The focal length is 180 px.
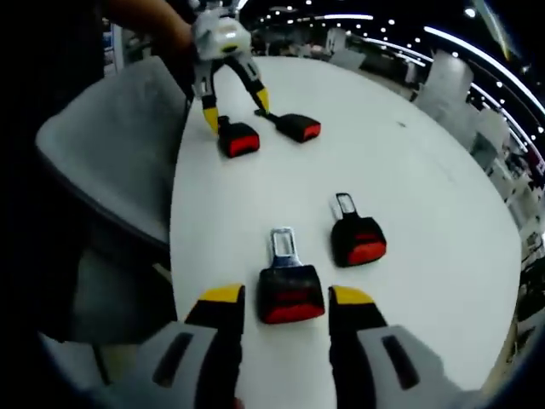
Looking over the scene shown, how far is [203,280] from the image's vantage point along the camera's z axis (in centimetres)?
14.7

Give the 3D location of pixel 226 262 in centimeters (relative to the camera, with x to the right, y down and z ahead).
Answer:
(-4.9, 5.1, 16.0)

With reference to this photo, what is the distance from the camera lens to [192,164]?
9.45 inches

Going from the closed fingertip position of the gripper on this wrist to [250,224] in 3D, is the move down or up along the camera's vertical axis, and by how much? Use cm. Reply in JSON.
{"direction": "up", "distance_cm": 4.5}

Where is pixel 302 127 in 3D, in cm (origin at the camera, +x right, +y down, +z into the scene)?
(3.9, -12.9, 26.4)

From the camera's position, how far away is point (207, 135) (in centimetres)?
28.8

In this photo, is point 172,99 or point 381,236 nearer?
point 381,236

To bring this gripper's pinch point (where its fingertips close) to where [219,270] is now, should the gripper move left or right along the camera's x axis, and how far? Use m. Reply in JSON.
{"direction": "left", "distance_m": 0.059}

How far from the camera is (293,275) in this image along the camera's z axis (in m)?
0.132

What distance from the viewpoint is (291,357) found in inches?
4.40

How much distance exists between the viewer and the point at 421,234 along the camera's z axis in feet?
0.632

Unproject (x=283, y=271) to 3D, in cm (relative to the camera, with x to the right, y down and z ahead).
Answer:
(0.4, 4.9, 13.5)

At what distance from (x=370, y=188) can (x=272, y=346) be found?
0.230 meters

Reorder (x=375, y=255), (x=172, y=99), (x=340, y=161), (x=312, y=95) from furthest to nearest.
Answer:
(x=312, y=95)
(x=172, y=99)
(x=340, y=161)
(x=375, y=255)

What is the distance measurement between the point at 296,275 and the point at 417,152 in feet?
1.449

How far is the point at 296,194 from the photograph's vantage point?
8.53 inches

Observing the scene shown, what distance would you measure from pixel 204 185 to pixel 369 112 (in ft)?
1.688

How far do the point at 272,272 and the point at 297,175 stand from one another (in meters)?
0.143

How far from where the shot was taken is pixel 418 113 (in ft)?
2.122

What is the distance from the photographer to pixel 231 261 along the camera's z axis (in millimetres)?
161

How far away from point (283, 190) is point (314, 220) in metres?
0.054

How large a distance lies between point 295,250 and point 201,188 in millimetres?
139

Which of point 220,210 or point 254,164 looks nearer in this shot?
point 220,210

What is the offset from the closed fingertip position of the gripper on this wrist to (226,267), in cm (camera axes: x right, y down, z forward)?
(-5.2, -0.7, 3.1)

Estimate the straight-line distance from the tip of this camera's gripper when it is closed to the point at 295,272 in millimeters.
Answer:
18

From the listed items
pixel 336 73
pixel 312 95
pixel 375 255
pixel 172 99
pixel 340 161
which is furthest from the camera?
pixel 336 73

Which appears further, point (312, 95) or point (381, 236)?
point (312, 95)
